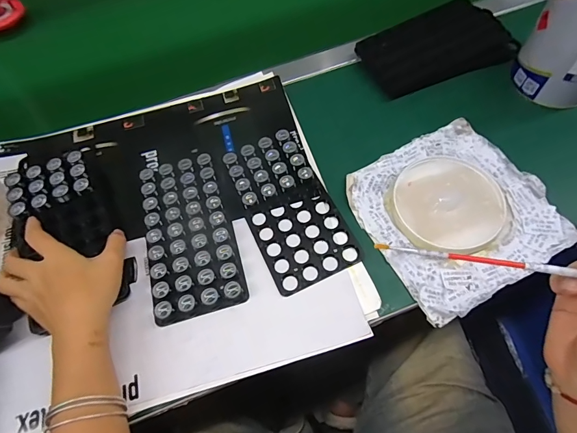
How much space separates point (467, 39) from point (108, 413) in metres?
0.602

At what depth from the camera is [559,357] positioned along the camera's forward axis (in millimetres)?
313

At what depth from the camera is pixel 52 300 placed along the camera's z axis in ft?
1.115

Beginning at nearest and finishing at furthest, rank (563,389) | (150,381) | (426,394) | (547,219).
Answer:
(563,389)
(150,381)
(547,219)
(426,394)

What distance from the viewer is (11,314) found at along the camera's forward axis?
362 mm

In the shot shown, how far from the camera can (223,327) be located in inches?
15.01

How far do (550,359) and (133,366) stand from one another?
0.384 m

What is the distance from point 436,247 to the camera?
0.389m

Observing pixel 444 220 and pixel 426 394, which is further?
pixel 426 394

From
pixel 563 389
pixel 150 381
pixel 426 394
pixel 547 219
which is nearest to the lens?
pixel 563 389

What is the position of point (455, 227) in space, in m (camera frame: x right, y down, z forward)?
(0.182, 0.012, 0.403)

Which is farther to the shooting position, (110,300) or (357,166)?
(357,166)

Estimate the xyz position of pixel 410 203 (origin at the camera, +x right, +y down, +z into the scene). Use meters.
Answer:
(0.137, -0.015, 0.416)

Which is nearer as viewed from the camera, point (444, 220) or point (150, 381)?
point (150, 381)

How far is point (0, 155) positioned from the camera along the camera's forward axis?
495 mm

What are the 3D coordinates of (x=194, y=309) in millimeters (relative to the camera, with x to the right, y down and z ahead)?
(-96, 94, 377)

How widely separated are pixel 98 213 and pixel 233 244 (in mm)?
161

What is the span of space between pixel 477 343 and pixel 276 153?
75.1 cm

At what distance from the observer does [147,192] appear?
1.447 ft

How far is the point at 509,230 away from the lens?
1.340ft

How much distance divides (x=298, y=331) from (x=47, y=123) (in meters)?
0.985

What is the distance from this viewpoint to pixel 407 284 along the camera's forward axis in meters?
0.390

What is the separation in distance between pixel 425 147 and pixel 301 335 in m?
0.277
